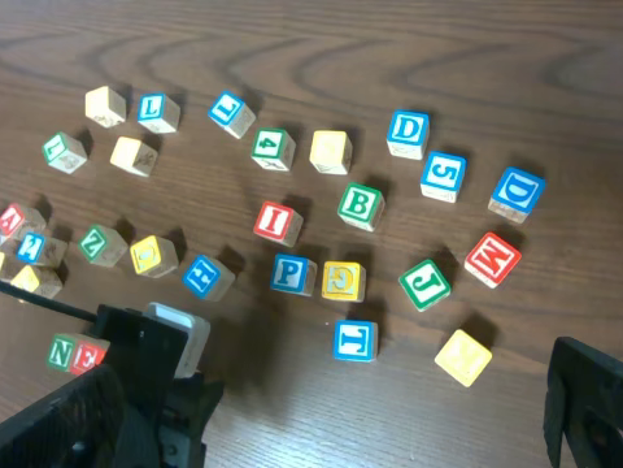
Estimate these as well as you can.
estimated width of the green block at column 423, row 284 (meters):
0.029
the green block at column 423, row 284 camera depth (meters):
0.326
